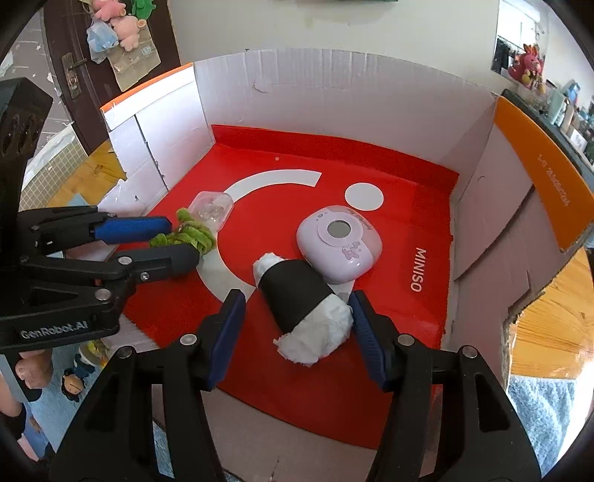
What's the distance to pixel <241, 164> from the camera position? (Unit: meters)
0.219 meters
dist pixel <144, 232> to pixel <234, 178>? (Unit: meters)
0.099 meters
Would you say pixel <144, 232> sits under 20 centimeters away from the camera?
yes
